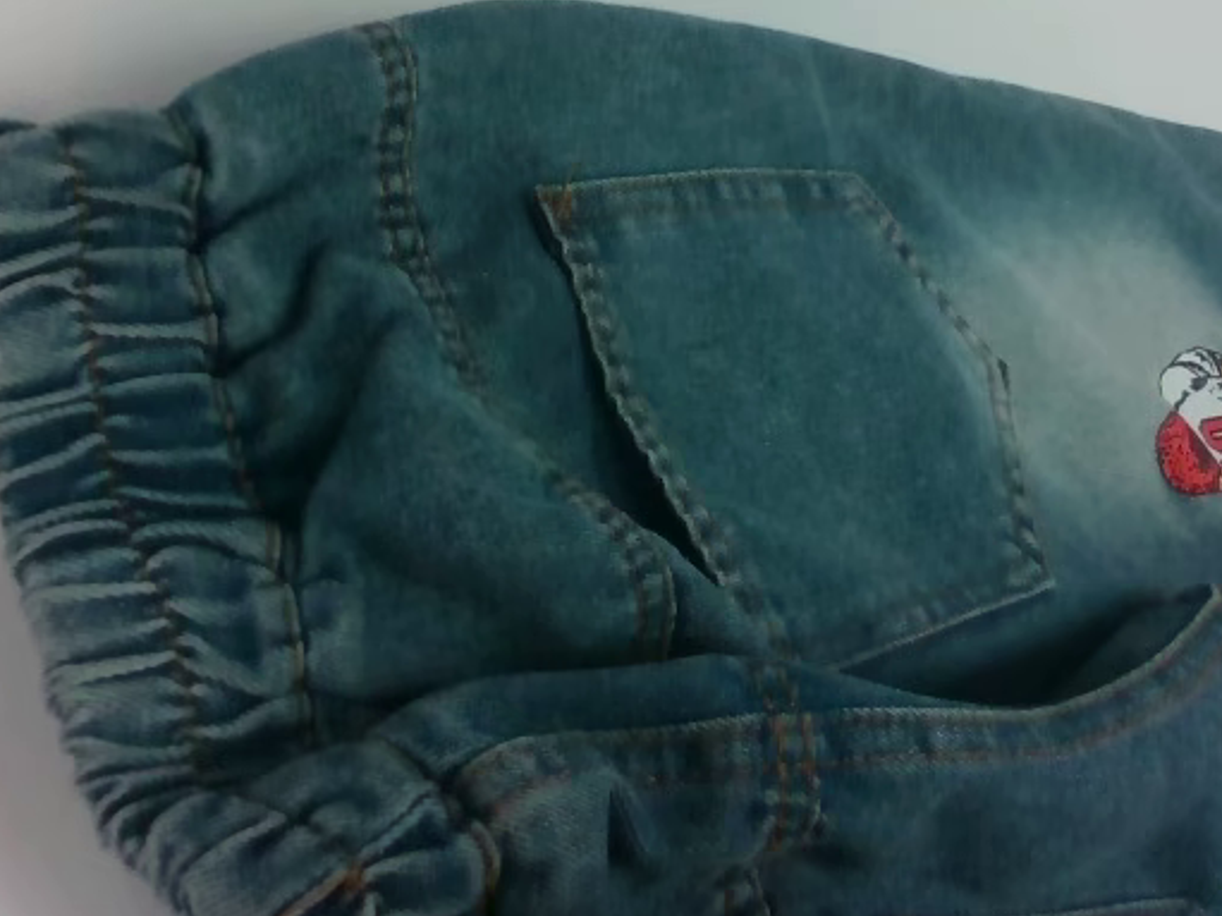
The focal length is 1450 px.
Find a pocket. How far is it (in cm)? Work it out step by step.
Pixel: (811, 402)
Opposite edges: (729, 173), (903, 642)
Size in pixels = √((903 - 729)² + (642 - 173)²) = 500 px
True size ≈ 11.4 cm
Depth = focal length × true size / size in pixels = 1450 × 11.4 / 500 = 33.1 cm
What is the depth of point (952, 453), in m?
0.346
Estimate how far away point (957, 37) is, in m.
0.441
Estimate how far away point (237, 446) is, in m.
0.238
